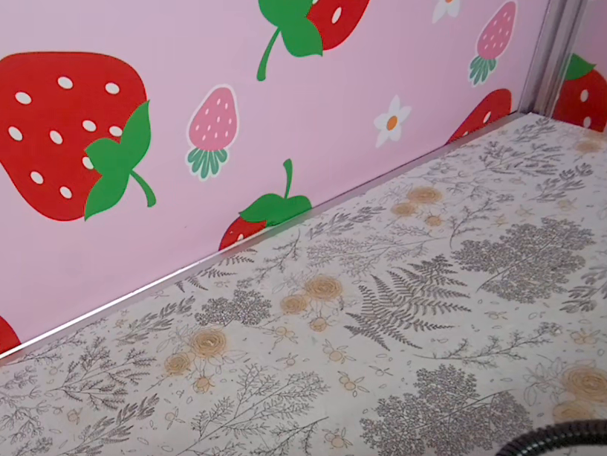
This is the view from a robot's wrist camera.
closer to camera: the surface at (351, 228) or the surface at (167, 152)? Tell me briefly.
The surface at (167, 152) is closer to the camera.
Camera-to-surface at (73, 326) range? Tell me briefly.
Somewhere near 0.541 m.
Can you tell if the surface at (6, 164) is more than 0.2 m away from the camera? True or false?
True.
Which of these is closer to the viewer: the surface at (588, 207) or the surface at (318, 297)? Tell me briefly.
The surface at (318, 297) is nearer.
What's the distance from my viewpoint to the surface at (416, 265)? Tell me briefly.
It's 0.633 m away.
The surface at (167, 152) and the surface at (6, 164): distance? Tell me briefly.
My estimate is 0.185 m.
